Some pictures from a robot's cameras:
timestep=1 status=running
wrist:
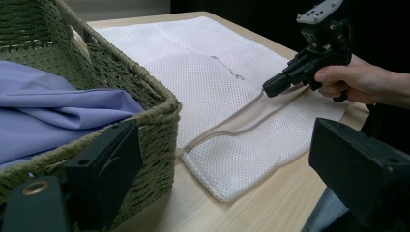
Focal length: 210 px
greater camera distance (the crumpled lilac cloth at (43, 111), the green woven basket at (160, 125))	The crumpled lilac cloth
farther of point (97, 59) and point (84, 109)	Point (97, 59)
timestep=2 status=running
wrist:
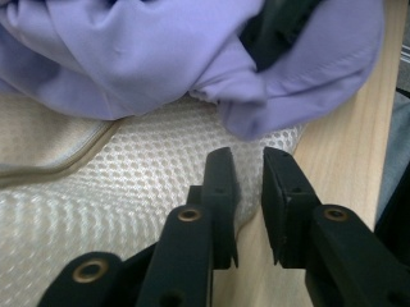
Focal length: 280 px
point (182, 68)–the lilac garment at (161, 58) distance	0.8 cm
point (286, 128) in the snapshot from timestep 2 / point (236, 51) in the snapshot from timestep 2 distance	4.0 cm
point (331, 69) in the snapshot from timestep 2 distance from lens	11.3 cm
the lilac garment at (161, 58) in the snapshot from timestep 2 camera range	9.4 cm
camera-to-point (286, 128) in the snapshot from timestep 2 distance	11.1 cm
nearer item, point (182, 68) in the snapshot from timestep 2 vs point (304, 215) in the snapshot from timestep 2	Point (304, 215) in the snapshot from timestep 2
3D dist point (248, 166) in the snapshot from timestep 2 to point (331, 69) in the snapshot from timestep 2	5.5 cm
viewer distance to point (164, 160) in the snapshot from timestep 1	17.4 cm
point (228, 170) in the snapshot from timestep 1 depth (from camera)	23.8 cm
